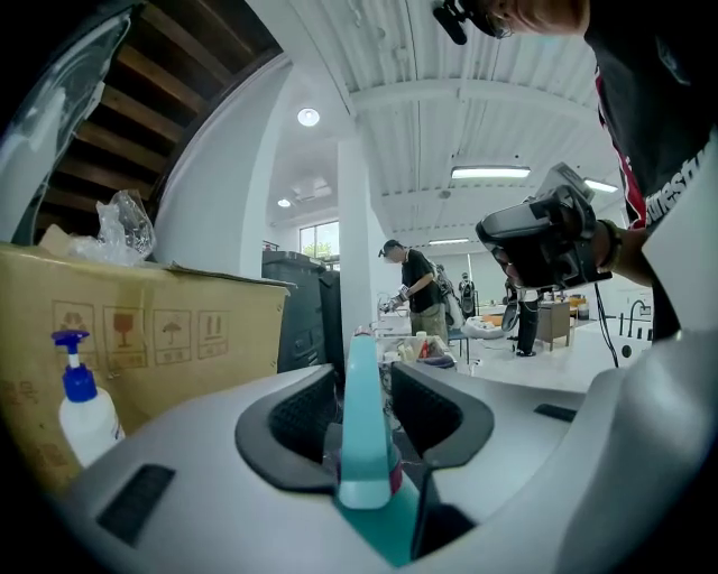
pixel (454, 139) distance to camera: 157 cm.
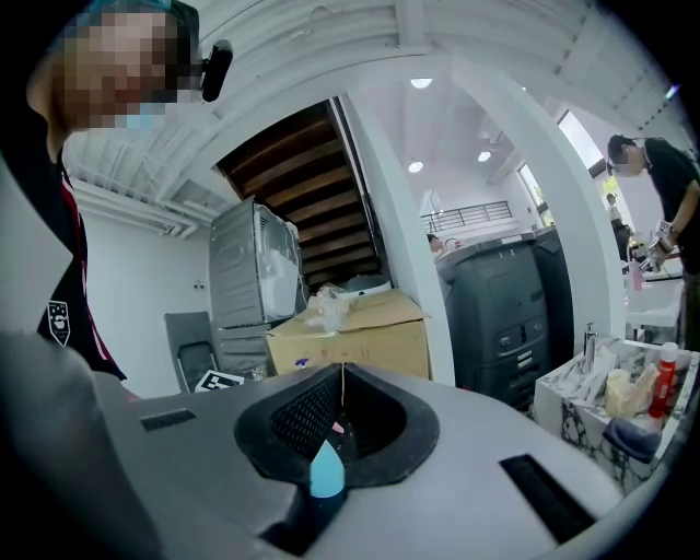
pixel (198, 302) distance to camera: 189 cm.
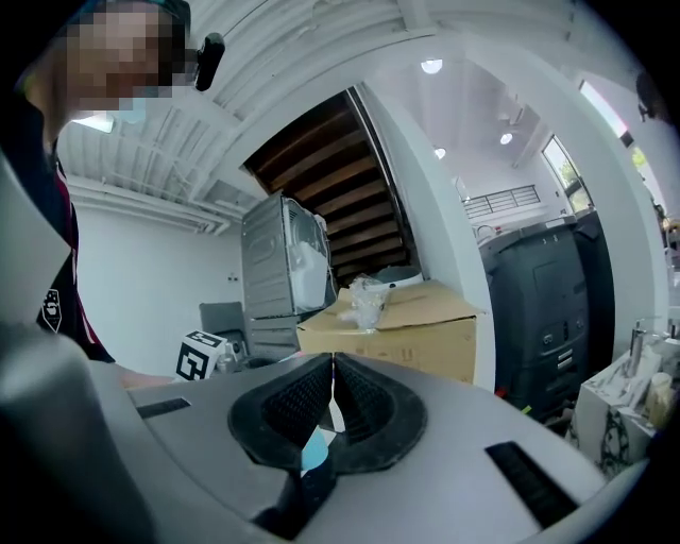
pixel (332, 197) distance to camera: 179 cm.
